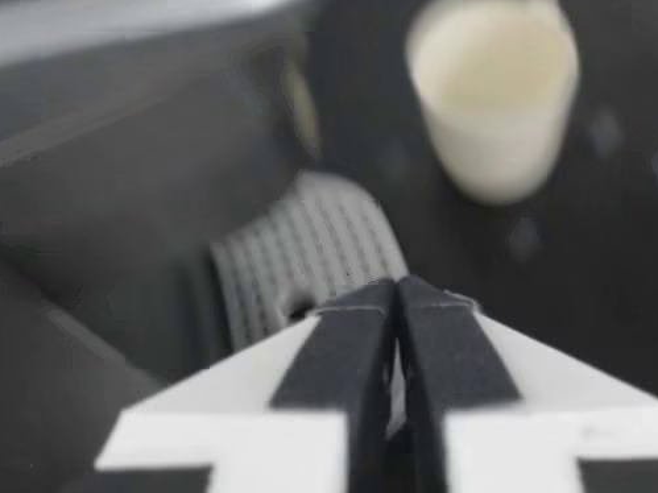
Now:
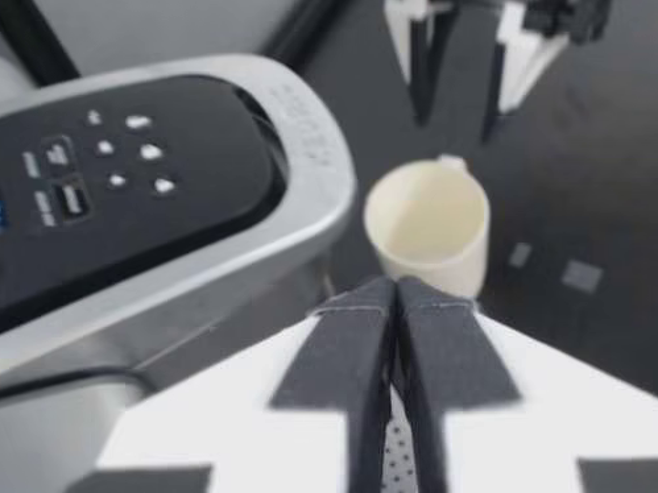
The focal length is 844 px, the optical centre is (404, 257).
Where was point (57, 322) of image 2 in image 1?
out of view
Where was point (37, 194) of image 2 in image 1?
out of view
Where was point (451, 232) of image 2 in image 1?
[517, 91]
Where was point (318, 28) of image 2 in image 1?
out of view
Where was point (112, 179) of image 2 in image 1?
out of view
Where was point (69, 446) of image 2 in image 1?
out of view
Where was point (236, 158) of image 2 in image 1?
out of view
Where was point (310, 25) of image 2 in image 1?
out of view
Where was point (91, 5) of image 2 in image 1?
out of view
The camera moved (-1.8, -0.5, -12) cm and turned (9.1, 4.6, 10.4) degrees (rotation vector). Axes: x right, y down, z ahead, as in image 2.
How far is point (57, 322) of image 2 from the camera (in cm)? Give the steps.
In image 1: out of view, so can't triangulate
Depth by eye ≈ 24.9 cm
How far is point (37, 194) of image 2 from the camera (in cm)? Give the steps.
In image 1: out of view, so can't triangulate
Depth by eye ≈ 27.0 cm
